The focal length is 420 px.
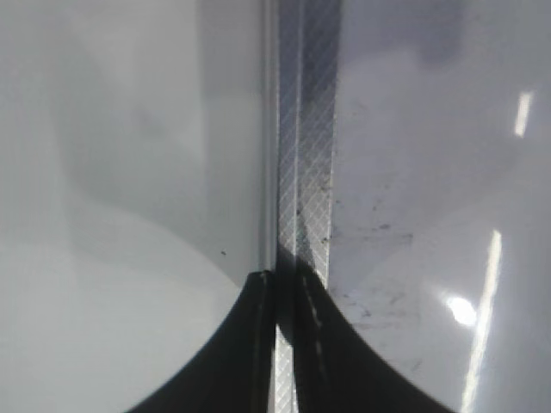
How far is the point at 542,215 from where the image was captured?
136 mm

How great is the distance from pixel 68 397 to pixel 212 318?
0.157 ft

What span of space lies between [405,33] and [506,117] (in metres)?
0.040

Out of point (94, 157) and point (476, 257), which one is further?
point (476, 257)

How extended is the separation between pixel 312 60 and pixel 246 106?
2.0 cm

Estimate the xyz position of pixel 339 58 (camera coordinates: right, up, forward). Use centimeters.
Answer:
(1.6, 3.4, 10.6)

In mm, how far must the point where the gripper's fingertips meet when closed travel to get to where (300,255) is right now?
18

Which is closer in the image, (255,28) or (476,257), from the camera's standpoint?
(255,28)

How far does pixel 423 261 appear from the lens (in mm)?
131

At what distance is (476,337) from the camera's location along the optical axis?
14.7 centimetres

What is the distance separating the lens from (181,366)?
133 millimetres

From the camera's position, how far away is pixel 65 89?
100 mm

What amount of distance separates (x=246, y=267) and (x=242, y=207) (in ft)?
0.063

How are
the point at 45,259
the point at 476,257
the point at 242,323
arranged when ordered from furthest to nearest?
1. the point at 476,257
2. the point at 45,259
3. the point at 242,323

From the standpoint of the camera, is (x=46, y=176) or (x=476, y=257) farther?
(x=476, y=257)

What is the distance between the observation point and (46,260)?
0.368ft

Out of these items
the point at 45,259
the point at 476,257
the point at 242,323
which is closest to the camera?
the point at 242,323

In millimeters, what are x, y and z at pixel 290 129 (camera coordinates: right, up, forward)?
(4, 16, 110)

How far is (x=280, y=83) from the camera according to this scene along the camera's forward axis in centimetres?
10.6

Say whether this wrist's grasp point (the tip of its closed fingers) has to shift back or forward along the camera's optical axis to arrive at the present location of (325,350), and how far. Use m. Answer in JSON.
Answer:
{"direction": "back", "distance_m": 0.041}

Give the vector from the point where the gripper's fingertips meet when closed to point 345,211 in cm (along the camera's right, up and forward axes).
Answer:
(1.7, 3.0, 0.0)

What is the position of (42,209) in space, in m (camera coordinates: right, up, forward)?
(-0.059, -0.004, 0.108)

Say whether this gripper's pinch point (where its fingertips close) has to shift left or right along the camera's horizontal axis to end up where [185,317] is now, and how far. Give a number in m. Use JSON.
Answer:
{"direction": "left", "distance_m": 0.030}

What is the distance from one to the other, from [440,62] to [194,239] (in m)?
0.082

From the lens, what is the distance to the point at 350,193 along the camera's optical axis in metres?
0.119

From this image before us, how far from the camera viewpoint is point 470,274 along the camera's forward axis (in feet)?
0.449

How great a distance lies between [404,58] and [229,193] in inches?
2.28
